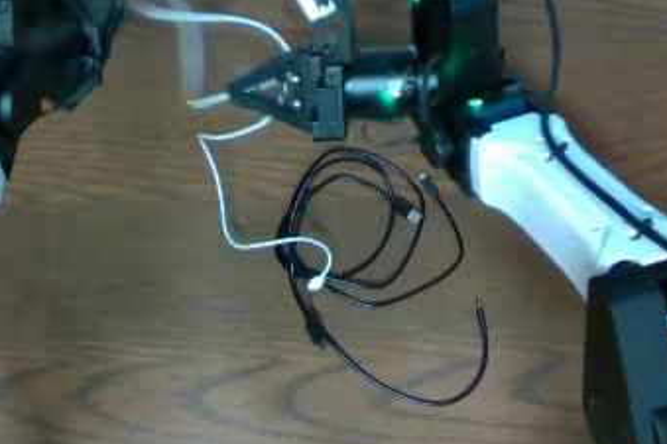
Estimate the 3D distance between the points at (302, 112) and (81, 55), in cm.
20.1
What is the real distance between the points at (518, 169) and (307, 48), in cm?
22.4
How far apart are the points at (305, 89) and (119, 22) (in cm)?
17.3
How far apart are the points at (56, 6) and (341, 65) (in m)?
0.221
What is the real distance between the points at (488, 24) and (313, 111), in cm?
15.5
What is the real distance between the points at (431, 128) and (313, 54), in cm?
11.6
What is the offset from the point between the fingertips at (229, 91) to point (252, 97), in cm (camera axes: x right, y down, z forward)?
2.0, 0.6, -0.4
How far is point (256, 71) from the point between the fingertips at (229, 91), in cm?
3.1
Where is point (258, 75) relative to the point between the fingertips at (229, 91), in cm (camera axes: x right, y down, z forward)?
2.4, -1.0, -1.9
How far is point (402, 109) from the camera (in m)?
0.722
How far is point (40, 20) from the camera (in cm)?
57.6
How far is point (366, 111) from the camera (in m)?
0.727
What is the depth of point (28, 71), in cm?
51.0
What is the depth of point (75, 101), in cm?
65.9
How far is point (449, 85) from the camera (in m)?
0.677
